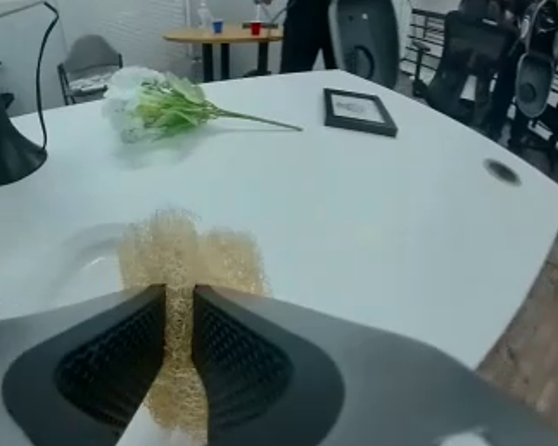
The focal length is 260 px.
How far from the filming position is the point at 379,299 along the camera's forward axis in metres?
0.196

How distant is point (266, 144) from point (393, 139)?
19.1 centimetres

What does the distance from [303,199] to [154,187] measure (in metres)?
0.148

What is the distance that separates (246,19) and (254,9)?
0.422 ft

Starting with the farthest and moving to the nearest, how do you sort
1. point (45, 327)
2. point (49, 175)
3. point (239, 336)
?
1. point (49, 175)
2. point (239, 336)
3. point (45, 327)

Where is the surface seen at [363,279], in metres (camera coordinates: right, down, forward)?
(0.063, 0.042, 0.207)

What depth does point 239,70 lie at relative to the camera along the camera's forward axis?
77.42 inches

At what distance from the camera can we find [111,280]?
0.157 metres

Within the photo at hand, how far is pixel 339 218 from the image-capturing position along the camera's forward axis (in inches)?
9.80

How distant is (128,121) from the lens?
260mm

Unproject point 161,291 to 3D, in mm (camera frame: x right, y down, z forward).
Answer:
(-46, 30, 102)

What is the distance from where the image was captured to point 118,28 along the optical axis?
136.2 cm

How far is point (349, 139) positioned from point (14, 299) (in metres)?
0.407

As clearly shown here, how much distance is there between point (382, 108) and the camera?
435 mm

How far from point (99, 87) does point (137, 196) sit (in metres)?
1.661

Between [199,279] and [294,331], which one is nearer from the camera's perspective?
[294,331]

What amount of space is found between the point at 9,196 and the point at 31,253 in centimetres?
10.7

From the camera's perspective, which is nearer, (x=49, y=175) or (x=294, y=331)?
(x=294, y=331)

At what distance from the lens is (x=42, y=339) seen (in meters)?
0.049

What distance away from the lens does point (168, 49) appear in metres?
1.679

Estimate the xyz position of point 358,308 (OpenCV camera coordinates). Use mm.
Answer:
(55, 58, 189)

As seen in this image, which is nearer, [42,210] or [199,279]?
[199,279]

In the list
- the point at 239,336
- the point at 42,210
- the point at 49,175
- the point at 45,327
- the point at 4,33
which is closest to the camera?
the point at 45,327
